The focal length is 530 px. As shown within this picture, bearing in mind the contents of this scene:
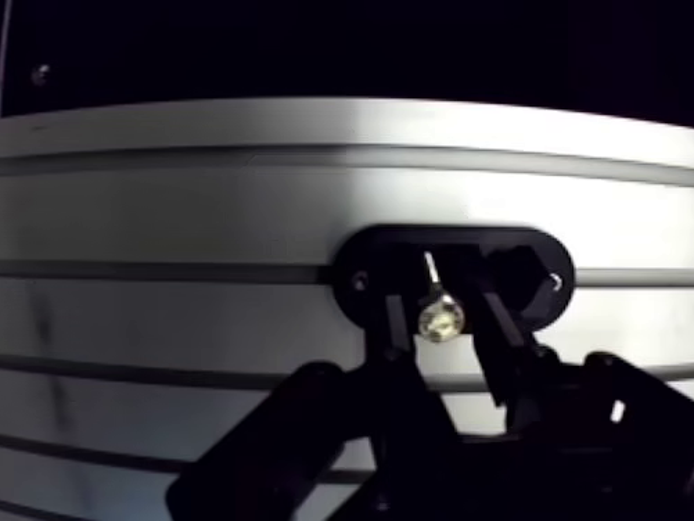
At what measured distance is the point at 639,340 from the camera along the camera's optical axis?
0.229 m

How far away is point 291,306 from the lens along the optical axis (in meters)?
0.226

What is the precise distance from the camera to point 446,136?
212 millimetres

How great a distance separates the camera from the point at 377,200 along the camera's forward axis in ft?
0.714

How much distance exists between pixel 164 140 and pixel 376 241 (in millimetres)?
99

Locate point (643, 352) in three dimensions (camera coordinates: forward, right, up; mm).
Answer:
(230, 146, -45)

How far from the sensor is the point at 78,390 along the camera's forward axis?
234mm

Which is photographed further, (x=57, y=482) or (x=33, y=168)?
(x=57, y=482)

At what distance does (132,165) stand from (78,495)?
18.2cm

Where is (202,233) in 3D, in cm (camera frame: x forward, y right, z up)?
(22.0, -6.1, 1.2)

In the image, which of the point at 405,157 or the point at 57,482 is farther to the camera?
the point at 57,482

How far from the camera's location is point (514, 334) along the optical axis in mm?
148

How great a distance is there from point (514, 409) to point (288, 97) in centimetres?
14.8

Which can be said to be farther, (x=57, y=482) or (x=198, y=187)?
(x=57, y=482)

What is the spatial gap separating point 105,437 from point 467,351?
0.182 meters

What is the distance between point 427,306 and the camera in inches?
6.99

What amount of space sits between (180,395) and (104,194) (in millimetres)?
98

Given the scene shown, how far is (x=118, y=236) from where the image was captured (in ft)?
0.723

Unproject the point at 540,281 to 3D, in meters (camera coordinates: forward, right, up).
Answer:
(0.208, 0.079, -0.009)

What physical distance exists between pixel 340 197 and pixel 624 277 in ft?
0.454

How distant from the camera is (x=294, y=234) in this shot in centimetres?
22.0
